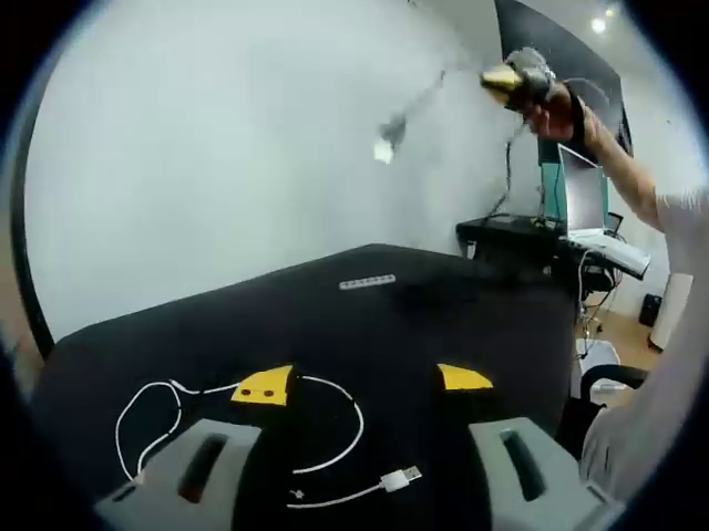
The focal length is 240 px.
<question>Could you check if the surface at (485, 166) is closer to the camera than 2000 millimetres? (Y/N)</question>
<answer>Y.</answer>
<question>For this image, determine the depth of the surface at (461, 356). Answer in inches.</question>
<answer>10.1</answer>
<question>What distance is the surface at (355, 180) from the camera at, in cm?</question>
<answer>77.1</answer>
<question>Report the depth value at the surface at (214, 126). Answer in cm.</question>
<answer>42.7</answer>
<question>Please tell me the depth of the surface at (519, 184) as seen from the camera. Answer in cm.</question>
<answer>177.1</answer>
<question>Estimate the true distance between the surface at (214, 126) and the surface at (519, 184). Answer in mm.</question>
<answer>2363</answer>
